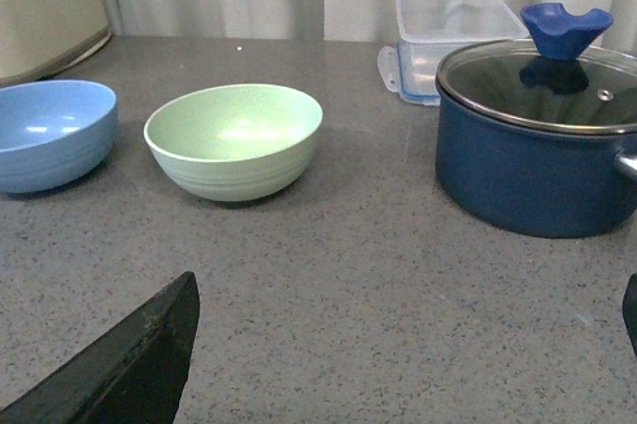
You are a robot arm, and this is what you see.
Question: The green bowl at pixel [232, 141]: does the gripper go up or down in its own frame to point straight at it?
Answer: You'd move down.

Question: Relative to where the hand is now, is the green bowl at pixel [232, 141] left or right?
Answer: For the green bowl at pixel [232, 141], it's left.

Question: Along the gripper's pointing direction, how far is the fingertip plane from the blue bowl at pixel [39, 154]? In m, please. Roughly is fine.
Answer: 0.24 m more.

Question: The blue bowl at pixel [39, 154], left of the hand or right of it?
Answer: Pretty sure it's left.

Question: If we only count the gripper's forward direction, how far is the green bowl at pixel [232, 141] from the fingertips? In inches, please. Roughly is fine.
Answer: Around 13 in to go.

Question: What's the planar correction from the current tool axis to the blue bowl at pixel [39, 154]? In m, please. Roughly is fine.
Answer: You'd move 0.24 m left and 0.10 m down.

